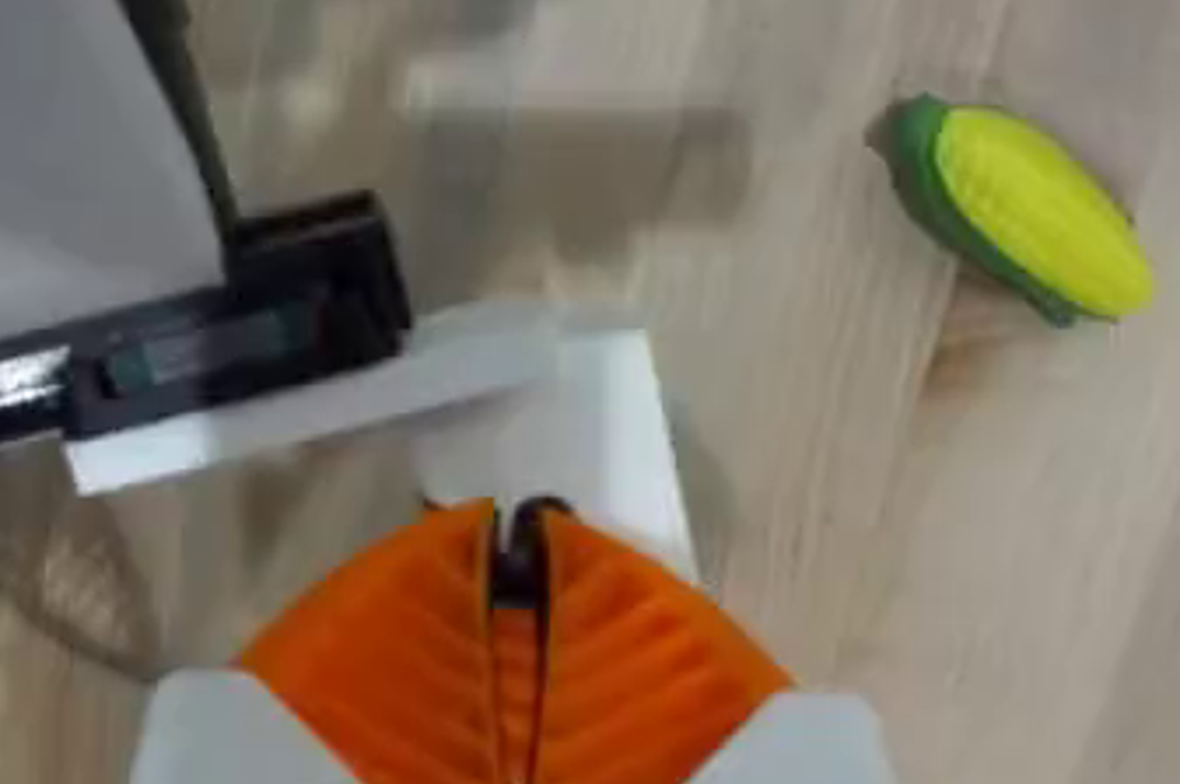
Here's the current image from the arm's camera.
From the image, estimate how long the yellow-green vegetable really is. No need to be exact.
4 in.
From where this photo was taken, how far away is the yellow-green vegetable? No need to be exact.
13 in.
